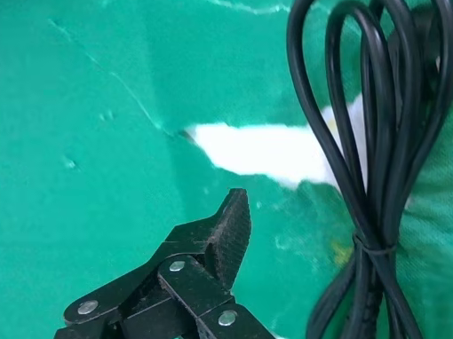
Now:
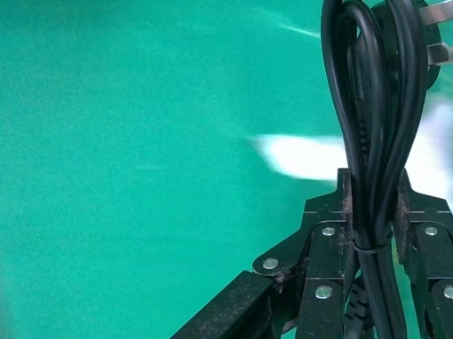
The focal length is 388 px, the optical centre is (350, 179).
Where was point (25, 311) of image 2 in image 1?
out of view
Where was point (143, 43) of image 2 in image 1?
[42, 20]
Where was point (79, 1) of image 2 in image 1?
out of view
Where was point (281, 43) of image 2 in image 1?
[198, 17]
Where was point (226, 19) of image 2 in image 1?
out of view
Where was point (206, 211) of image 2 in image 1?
[132, 212]
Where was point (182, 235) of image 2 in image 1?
[109, 239]
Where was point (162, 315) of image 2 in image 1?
hidden
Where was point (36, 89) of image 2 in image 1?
out of view
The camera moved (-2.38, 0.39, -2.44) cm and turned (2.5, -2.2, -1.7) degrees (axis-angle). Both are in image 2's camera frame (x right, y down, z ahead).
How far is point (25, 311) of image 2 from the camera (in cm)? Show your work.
In image 1: out of view, so can't triangulate
Depth ≈ 31.6 cm
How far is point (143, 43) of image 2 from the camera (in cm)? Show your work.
In image 1: (42, 20)
Lens distortion: small
Without the rotation = (42, 20) rotated by (-2.5, 2.2, 1.7) degrees = (75, 35)
Disparity in x = 75 − 143 = -68 px
Pixels from centre = 75 − 350 = -275 px
Depth = (focal length × move right − pixels from centre × move ahead) / disparity = (388 × (-2.38) − (-275) × (-2.44)) / (-68) = (-923.44 − 671) / (-68) = -1594.44 / (-68) = 23.4 cm
